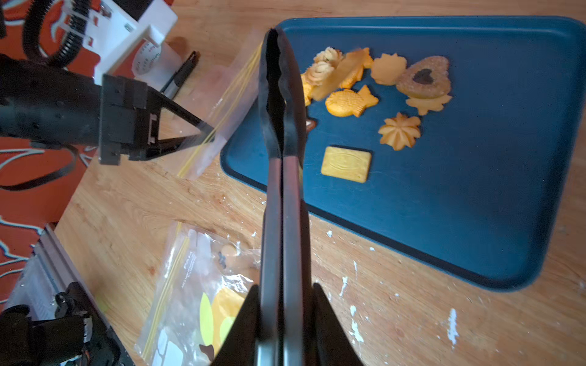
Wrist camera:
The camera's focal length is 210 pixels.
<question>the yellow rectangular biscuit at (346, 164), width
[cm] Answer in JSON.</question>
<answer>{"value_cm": 3.6}</answer>
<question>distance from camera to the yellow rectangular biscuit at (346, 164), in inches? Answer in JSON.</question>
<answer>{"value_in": 10.3}</answer>
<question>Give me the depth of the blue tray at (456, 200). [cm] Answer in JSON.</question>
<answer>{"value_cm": 21.5}</answer>
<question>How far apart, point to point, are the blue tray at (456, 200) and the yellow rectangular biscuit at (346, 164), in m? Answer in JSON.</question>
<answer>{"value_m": 0.118}</answer>
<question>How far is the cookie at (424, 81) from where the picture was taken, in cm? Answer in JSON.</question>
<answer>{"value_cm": 22.8}</answer>
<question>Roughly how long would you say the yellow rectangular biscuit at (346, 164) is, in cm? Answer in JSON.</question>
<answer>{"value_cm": 5.8}</answer>
